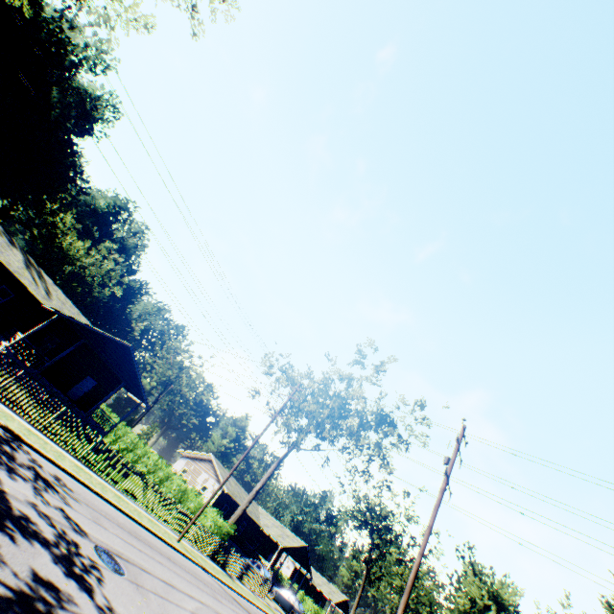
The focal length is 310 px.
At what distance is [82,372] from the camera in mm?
28219

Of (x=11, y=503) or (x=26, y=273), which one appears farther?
(x=26, y=273)

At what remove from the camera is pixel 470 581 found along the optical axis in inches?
454

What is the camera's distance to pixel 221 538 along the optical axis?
73.5 feet

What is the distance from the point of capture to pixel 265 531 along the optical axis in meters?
41.6

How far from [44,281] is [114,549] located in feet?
91.2

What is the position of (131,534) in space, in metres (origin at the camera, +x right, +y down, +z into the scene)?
(-6.73, 8.76, 11.80)

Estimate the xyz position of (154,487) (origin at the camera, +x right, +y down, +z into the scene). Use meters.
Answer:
(-9.05, 10.76, 18.27)

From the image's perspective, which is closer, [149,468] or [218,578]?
[218,578]

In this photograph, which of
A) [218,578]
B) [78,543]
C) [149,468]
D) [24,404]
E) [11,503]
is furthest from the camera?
[149,468]

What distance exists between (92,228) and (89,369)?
53688 millimetres

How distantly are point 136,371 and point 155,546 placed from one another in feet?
53.8

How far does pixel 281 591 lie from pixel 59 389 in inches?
1224

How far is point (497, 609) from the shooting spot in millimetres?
10625

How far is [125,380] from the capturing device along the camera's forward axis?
26.4 m

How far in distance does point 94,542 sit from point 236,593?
15.8 metres

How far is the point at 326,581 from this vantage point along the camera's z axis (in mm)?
64938

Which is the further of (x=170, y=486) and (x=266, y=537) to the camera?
(x=266, y=537)

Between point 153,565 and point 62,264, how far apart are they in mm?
52521

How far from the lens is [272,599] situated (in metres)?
33.8

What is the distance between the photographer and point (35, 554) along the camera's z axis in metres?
5.73

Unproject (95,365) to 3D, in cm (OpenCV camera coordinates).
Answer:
(-1996, 548, 2897)

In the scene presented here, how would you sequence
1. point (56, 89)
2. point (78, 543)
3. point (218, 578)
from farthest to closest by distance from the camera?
point (56, 89)
point (218, 578)
point (78, 543)
